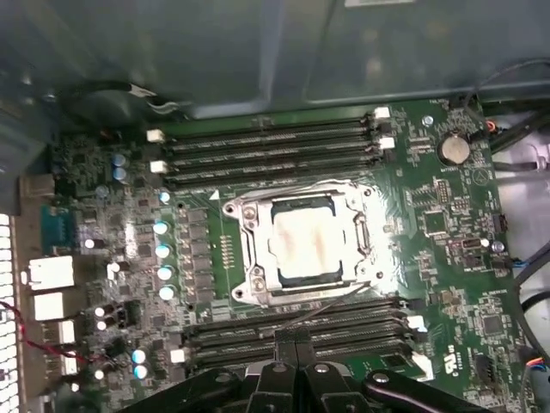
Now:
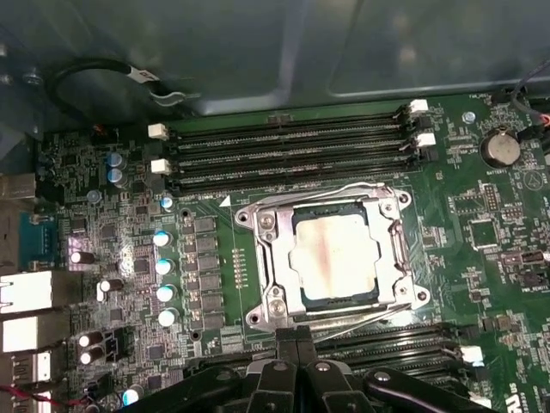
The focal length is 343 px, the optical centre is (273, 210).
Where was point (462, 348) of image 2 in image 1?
[408, 317]
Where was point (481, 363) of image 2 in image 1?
[424, 329]
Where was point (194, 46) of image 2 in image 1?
[185, 69]
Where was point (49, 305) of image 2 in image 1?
[72, 283]
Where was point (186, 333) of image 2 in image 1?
[183, 305]
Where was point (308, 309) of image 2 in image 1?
[283, 285]
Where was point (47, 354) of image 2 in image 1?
[70, 322]
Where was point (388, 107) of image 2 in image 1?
[356, 111]
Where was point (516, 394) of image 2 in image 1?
[453, 353]
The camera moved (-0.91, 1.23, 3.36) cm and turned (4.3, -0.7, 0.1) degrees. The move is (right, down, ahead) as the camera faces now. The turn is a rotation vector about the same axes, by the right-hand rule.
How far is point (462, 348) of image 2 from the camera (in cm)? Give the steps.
Match in image 1: (408, 317)
Lens distortion: small
Corrected for the turn = (408, 317) rotated by (-4.3, 0.7, -0.1) degrees = (417, 346)
Disparity in x = 417 - 462 = -45 px
Pixels from centre = 417 - 273 = 144 px
Depth = (focal length * move right - pixels from centre * move ahead) / disparity = (343 * (-0.91) - 144 * 3.36) / (-45) = (-312.13 - 483.84) / (-45) = -795.97 / (-45) = 17.7 cm
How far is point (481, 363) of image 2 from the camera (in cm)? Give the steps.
Match in image 1: (424, 329)
Lens distortion: small
Corrected for the turn = (424, 329) rotated by (-4.3, 0.7, -0.1) degrees = (434, 359)
Disparity in x = 434 - 481 = -47 px
Pixels from centre = 434 - 273 = 161 px
Depth = (focal length * move right - pixels from centre * move ahead) / disparity = (343 * (-0.91) - 161 * 3.36) / (-47) = (-312.13 - 540.96) / (-47) = -853.09 / (-47) = 18.2 cm
